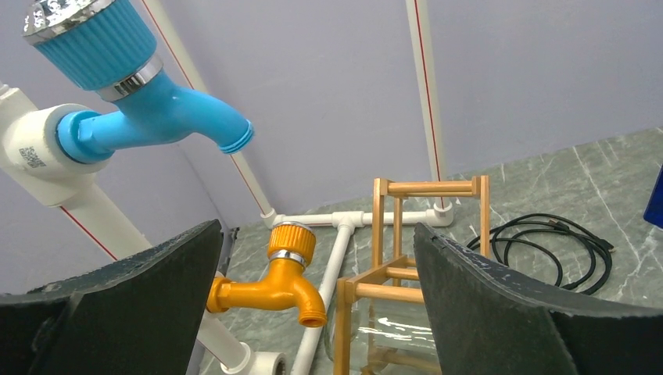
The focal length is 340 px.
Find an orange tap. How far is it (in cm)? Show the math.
Location: (284, 291)
Opposite edges: (267, 309), (280, 224)
Span in the image = √((280 - 267)² + (309 - 224)²) = 86 px
Physical span ≈ 6.6 cm
Distance from the camera = focal length × physical span / span in the image = 340 × 6.6 / 86 = 26.1 cm
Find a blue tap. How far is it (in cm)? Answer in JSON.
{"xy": [91, 34], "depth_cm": 11.8}
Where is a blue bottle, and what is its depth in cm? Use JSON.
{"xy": [654, 207], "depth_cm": 51.2}
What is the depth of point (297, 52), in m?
0.615
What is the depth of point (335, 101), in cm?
66.7
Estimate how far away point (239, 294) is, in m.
0.257
